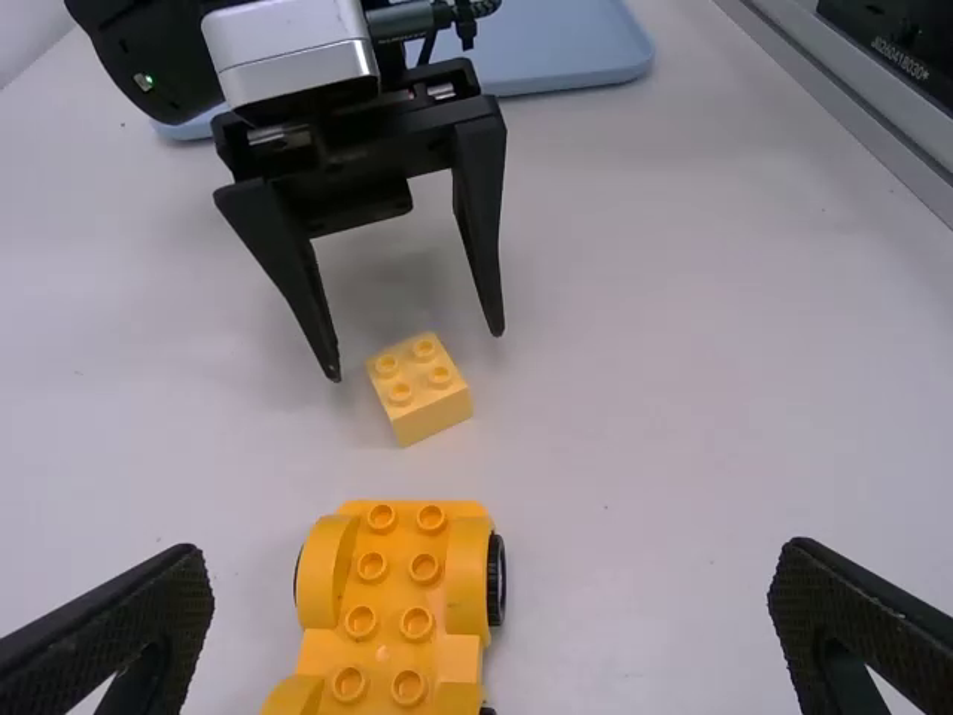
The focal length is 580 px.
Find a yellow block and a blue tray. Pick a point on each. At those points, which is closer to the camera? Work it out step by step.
Yellow block: pixel (422, 388), depth ≈ 22.6 cm
Blue tray: pixel (541, 45), depth ≈ 45.4 cm
Depths: 22.6 < 45.4
Answer: yellow block
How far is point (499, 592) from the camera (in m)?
0.170
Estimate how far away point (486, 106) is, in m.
0.210
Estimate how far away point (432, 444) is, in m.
0.229
